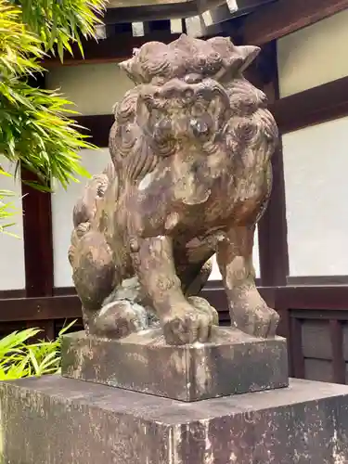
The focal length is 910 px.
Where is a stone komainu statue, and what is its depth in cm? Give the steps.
Location: (177, 197)
Edge pixels: (149, 325), (213, 38)
Apparent span = sqrt((213 - 149)^2 + (325 - 38)^2) = 294 px
Actual span: about 84.0 cm
Depth = focal length * actual span / apparent span = 910 * 84.0 / 294 = 260.0 cm
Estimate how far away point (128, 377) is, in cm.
264.3
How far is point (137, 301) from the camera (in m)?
2.79
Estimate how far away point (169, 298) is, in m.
2.57
